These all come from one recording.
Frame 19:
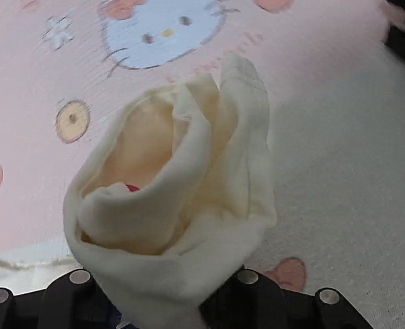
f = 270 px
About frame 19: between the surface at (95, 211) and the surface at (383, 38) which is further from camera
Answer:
the surface at (383, 38)
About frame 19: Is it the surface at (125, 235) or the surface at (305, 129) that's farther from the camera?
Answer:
the surface at (305, 129)
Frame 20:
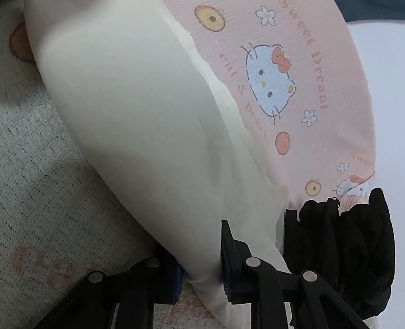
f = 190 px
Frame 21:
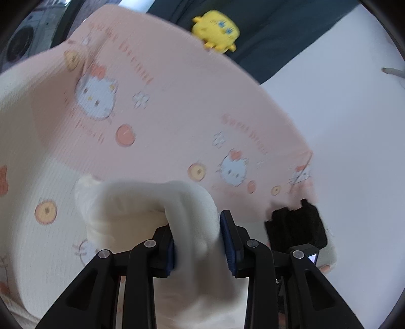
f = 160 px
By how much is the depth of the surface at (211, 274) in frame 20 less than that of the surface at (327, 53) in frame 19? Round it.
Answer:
0.16 meters
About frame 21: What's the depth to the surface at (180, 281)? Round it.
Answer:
~0.08 meters
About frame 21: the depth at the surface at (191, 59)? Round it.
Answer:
~0.43 meters
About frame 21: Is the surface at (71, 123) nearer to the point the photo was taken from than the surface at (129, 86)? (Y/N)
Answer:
Y
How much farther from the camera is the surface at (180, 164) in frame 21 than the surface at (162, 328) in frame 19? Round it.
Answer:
0.46 meters
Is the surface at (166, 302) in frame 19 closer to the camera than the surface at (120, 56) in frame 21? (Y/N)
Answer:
Y
